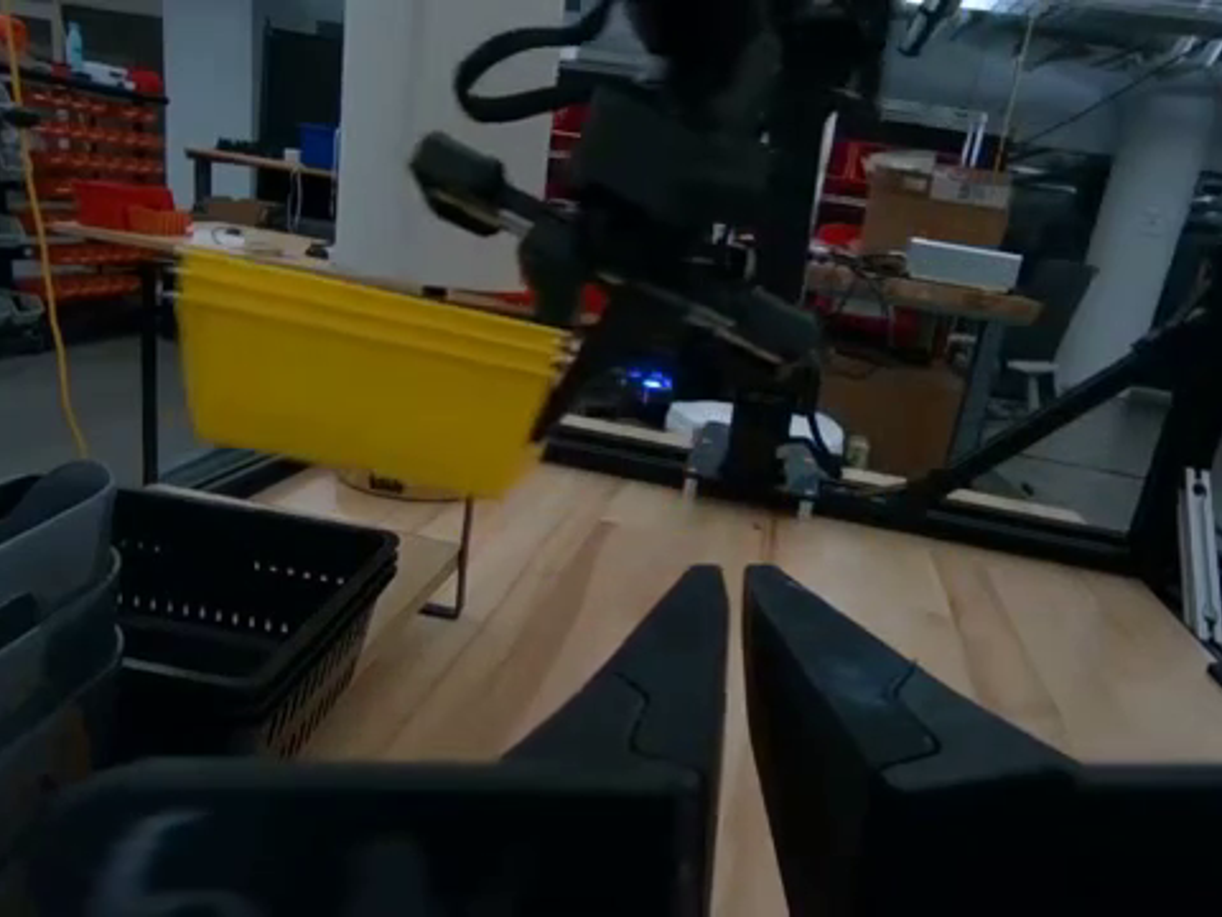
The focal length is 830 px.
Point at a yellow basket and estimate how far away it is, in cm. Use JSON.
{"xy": [347, 373], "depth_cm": 32.2}
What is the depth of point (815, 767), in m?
0.075
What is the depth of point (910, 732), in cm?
6.4
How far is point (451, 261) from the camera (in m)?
0.620
